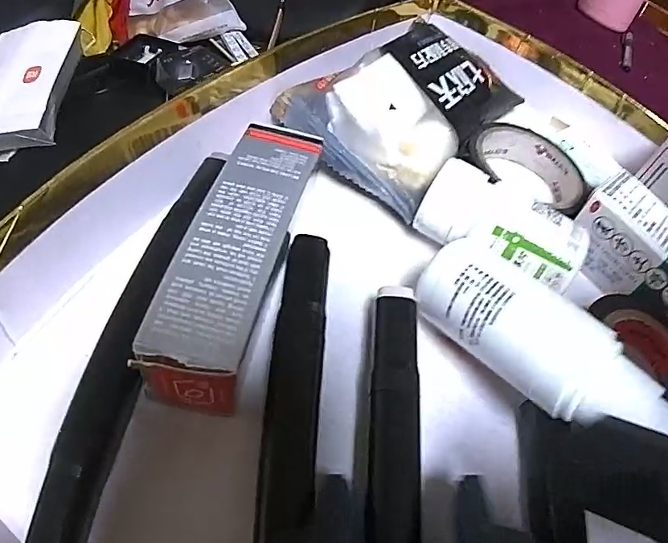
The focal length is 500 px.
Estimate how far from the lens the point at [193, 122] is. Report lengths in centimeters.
16.3 centimeters.

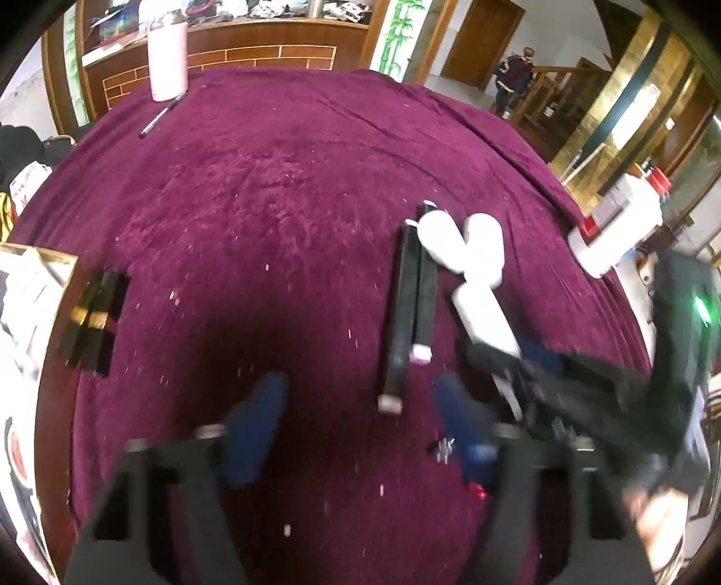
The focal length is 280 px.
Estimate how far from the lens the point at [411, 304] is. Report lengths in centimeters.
17.9 centimeters.

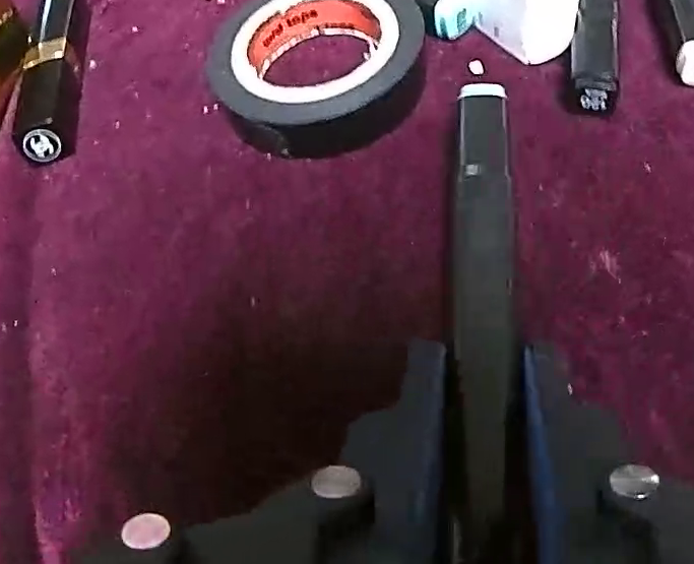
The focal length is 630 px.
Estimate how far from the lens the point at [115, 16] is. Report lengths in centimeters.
21.1 centimeters.

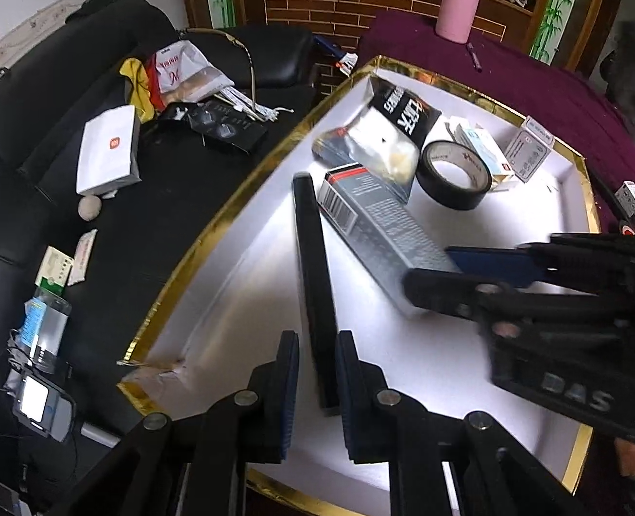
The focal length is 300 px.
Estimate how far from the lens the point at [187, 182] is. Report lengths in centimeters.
66.0 centimeters.

